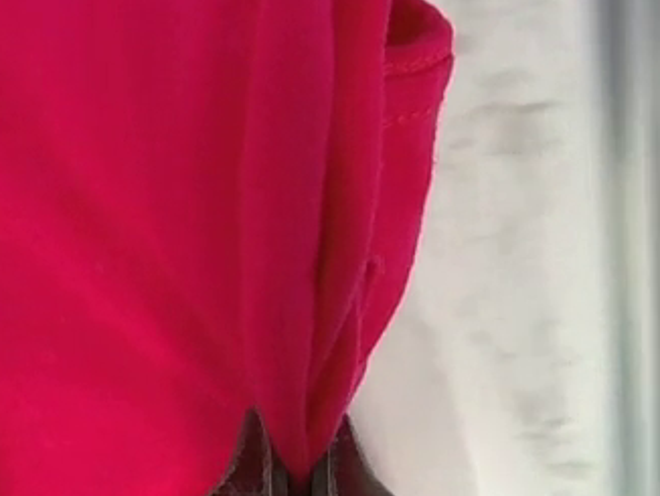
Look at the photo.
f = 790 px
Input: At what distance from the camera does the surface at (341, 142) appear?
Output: around 13.8 cm
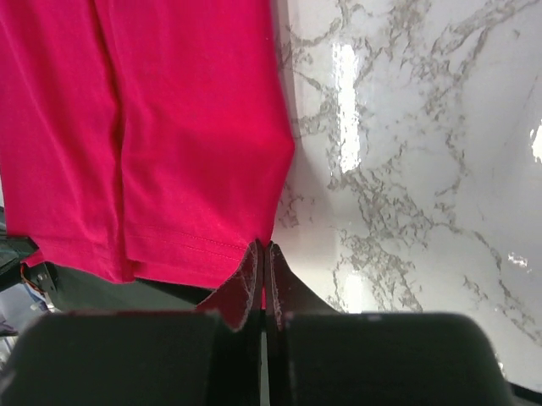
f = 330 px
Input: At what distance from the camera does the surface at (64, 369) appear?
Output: around 3.1 cm
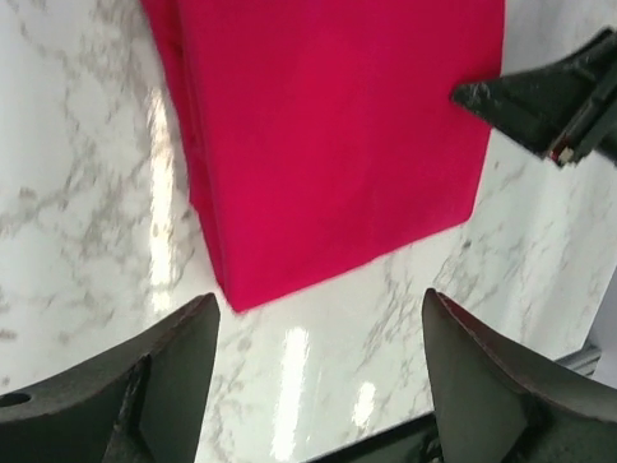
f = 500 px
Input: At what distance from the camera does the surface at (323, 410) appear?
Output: around 48.9 cm
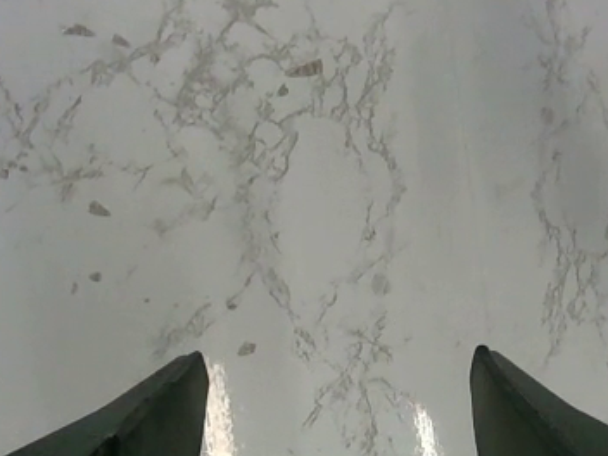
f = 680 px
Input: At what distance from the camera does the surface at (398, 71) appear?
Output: around 43.7 cm
